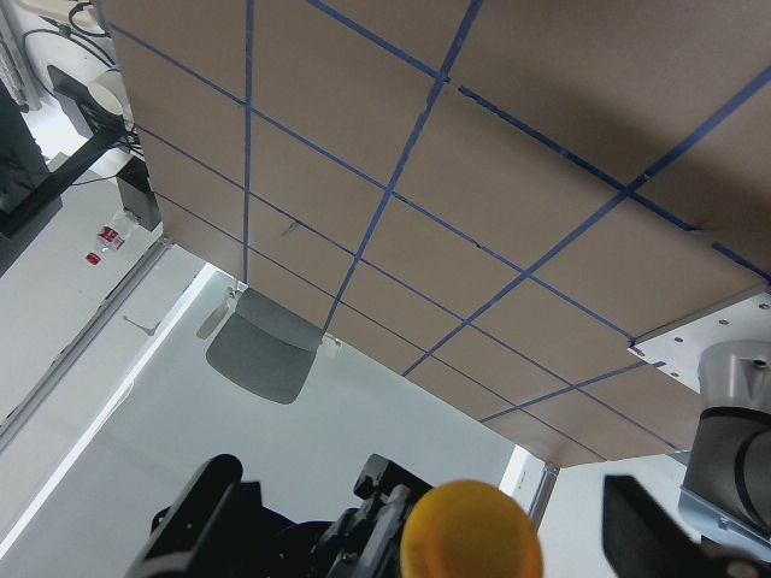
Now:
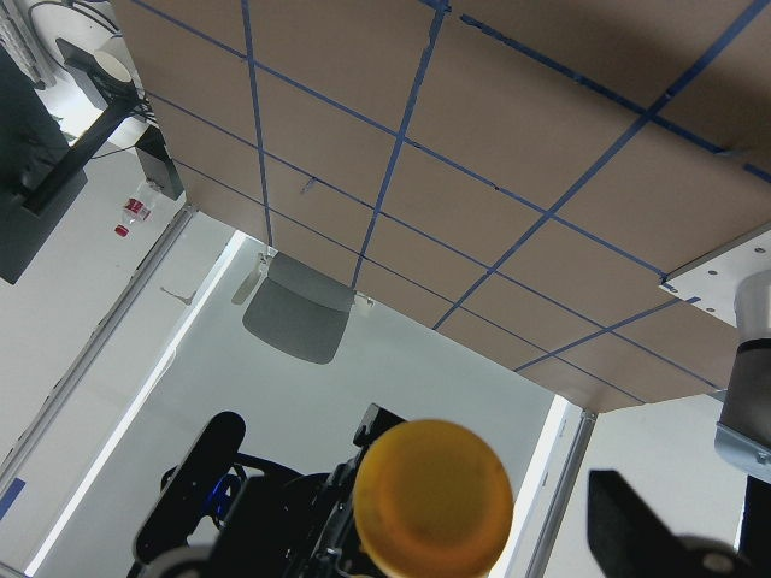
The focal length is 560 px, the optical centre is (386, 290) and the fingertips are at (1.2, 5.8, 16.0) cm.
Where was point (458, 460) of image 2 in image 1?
[495, 519]
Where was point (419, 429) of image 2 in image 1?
[459, 488]
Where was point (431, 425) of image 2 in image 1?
[469, 485]
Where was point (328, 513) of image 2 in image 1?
[330, 563]
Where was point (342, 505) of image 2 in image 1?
[347, 555]
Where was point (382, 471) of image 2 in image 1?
[429, 527]
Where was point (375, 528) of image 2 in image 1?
out of view
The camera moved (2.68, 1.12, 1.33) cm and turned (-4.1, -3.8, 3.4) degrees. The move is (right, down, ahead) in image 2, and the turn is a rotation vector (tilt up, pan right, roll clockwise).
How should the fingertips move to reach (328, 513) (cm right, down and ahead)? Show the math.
In image 1: (330, 563)
Lens distortion: small
Without the rotation = (330, 563) rotated by (4.1, 3.8, -3.4) degrees = (383, 516)
Shift in x = 383 − 328 = 55 px
Pixels from centre = 383 − 386 = -3 px
Depth = (focal length × move right − pixels from centre × move ahead) ÷ shift = (560 × 2.68 − (-3) × 1.33) ÷ 55 = (1500.8 − (-3.99)) ÷ 55 = 1504.79 ÷ 55 = 27.4 cm
Right of the camera = (x − centre x) × depth ÷ focal length = (328 − 386) × 27.4 ÷ 560 = -2.8 cm
Down from the camera = (y − centre y) × depth ÷ focal length = (513 − 290) × 27.4 ÷ 560 = 10.9 cm
From the fingertips = (right, down, depth) − fingertips = (-2.8, 10.9, 27.4) − (1.2, 5.8, 16.0) = (-4.0, 5.1, 11.4) cm
Between the fingers? no
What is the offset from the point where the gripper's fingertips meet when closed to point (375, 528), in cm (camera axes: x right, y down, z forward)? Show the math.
In image 1: out of view, so can't triangulate
Depth by eye ≈ 15.7 cm
Right of the camera = (x − centre x) × depth ÷ focal length = (375 − 386) × 15.7 ÷ 560 = -0.3 cm
Down from the camera = (y − centre y) × depth ÷ focal length = (528 − 290) × 15.7 ÷ 560 = 6.7 cm
From the fingertips = (right, down, depth) − fingertips = (-0.3, 6.7, 15.7) − (1.2, 5.8, 16.0) = (-1.5, 0.9, -0.3) cm
Between the fingers? yes
